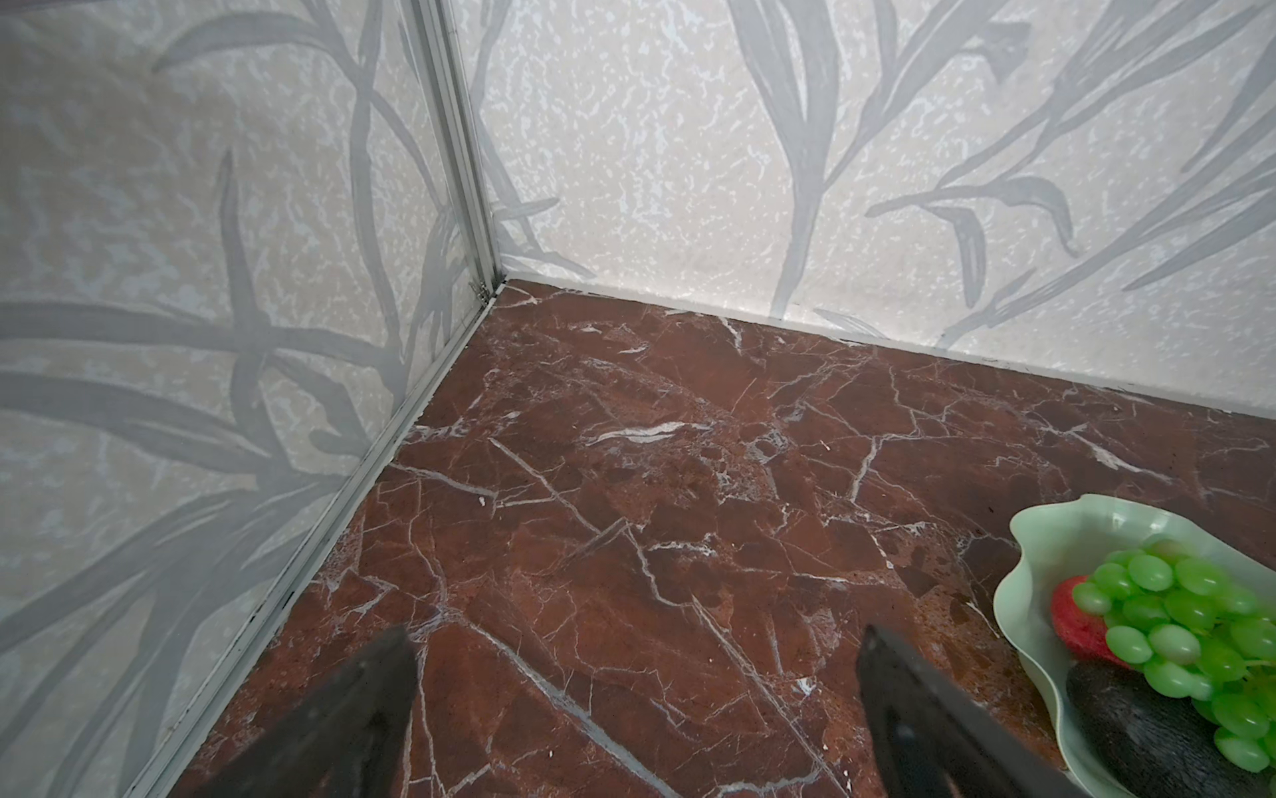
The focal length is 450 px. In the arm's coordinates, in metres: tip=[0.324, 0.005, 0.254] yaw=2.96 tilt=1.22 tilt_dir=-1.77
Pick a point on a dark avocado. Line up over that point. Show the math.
Dark avocado: at (1150, 735)
Spot straight below the gripper: (610, 779)
Gap right in the picture: about 0.312 m
Gap up in the picture: about 0.014 m
Picture right, in the arm's axes = (cos(yaw), sin(yaw)) = (cos(2.96), sin(2.96)) = (-0.984, 0.181)
Picture up, in the arm's axes = (-sin(yaw), cos(yaw)) = (-0.181, -0.984)
Move = gap right * picture right + gap up * picture up = 0.312 * (-0.984, 0.181) + 0.014 * (-0.181, -0.984) = (-0.310, 0.043) m
New position = tip + move = (0.324, 0.005) + (-0.310, 0.043) = (0.014, 0.048) m
Distance to move = sqrt((-0.310)^2 + 0.043^2) = 0.313 m
Already lined up (within 0.02 m)? 0.313 >= 0.02, so no
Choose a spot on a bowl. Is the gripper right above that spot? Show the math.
Bowl: at (1070, 533)
Spot straight below the gripper: (610, 779)
Gap right in the picture: about 0.340 m
Gap up in the picture: about 0.130 m
Picture right, in the arm's axes = (cos(yaw), sin(yaw)) = (cos(2.96), sin(2.96)) = (-0.984, 0.181)
Picture up, in the arm's axes = (-sin(yaw), cos(yaw)) = (-0.181, -0.984)
Move = gap right * picture right + gap up * picture up = 0.340 * (-0.984, 0.181) + 0.130 * (-0.181, -0.984) = (-0.358, -0.066) m
New position = tip + move = (0.324, 0.005) + (-0.358, -0.066) = (-0.034, -0.061) m
Distance to move = sqrt((-0.358)^2 + (-0.066)^2) = 0.364 m
Lined up (within 0.02 m)? 0.364 >= 0.02, so no
